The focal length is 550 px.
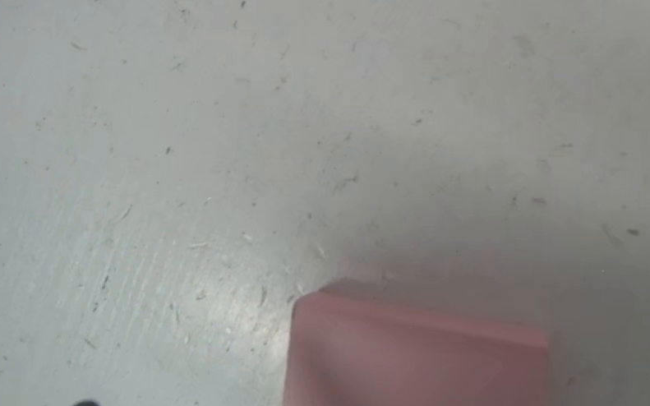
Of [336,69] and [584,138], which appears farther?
[336,69]

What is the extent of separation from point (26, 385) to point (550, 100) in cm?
16.8

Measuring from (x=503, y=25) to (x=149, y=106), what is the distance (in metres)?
0.103

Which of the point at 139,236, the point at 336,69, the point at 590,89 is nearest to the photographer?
the point at 590,89

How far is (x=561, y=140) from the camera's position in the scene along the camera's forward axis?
0.125 m

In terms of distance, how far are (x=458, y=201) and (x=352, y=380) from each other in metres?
0.046

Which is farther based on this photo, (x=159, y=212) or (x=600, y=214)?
(x=159, y=212)

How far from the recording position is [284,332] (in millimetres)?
150

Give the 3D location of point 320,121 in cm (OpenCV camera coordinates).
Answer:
(0.0, -2.1, 14.5)

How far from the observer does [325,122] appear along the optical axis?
5.71 inches

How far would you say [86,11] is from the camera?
0.564 ft

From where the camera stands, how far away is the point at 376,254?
0.461ft

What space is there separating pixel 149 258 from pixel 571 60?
12.4 cm

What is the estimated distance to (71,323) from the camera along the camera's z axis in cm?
17.4

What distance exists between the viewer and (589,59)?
122 millimetres

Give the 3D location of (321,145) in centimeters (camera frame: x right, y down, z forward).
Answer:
(0.0, -1.5, 14.5)

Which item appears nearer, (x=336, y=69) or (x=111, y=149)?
(x=336, y=69)

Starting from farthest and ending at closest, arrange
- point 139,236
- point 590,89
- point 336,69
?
point 139,236
point 336,69
point 590,89

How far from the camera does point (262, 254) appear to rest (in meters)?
0.152

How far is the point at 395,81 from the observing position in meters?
0.138

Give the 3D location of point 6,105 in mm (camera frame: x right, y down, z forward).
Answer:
(-100, -30, 183)

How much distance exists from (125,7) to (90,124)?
0.114 ft
